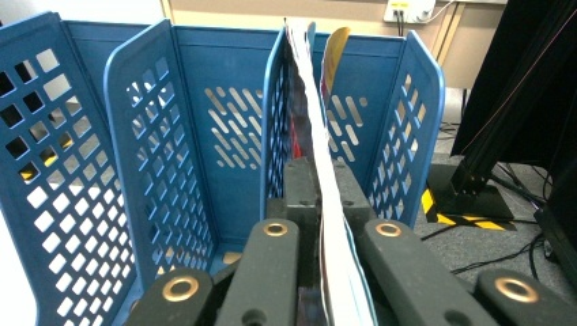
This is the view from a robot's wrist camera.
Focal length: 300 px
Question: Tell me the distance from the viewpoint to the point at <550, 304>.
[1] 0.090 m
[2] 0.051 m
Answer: 2

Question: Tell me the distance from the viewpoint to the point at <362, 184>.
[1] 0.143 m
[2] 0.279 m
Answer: 2

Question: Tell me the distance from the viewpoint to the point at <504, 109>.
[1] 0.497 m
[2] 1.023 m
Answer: 2

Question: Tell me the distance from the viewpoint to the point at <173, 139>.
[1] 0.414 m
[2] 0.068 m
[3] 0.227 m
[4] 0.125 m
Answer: 3

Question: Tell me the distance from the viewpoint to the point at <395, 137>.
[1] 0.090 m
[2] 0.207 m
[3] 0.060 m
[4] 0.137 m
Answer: 2

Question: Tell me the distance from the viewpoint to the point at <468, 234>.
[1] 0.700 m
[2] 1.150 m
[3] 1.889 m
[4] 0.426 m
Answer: 2

